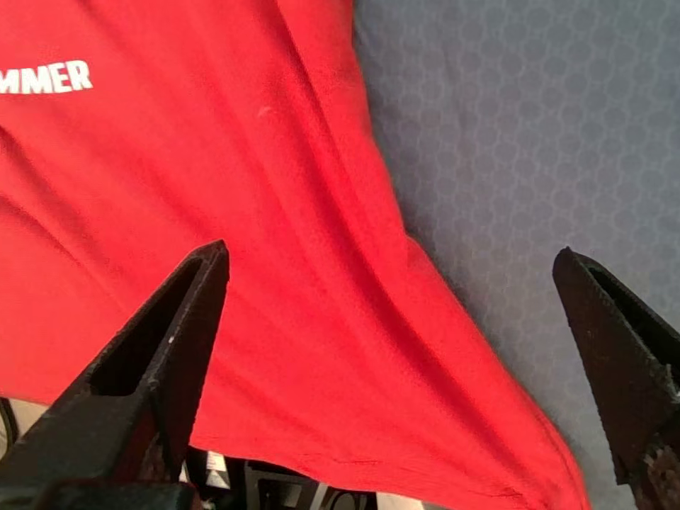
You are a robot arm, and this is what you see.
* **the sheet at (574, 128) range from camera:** 13.9 centimeters
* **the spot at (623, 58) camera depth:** 13.0 centimeters
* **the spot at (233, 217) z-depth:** 19.4 centimeters
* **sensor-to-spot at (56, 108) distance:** 20.0 centimeters
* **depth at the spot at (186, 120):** 18.4 centimeters
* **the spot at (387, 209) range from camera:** 16.3 centimeters
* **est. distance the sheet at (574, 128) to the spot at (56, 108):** 20.6 centimeters
